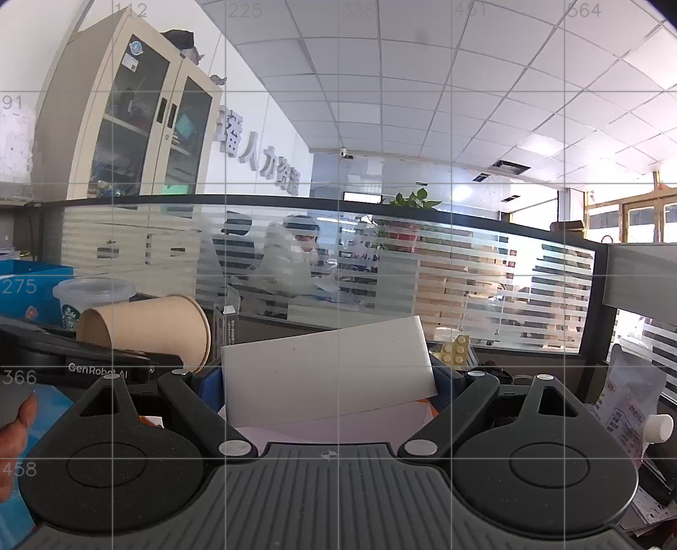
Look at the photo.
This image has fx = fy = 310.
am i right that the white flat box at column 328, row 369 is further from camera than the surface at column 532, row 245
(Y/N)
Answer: N
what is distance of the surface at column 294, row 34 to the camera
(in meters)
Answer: around 1.88 m
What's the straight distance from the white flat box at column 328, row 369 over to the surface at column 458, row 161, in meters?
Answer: around 5.13 m
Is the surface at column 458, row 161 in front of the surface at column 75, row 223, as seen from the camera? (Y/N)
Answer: N
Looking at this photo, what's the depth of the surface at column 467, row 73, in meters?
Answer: around 2.04 m
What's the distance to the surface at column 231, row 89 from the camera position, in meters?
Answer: around 2.18 m
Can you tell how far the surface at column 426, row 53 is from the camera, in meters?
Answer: around 1.92 m
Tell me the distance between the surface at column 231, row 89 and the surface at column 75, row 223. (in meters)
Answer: around 2.10 m
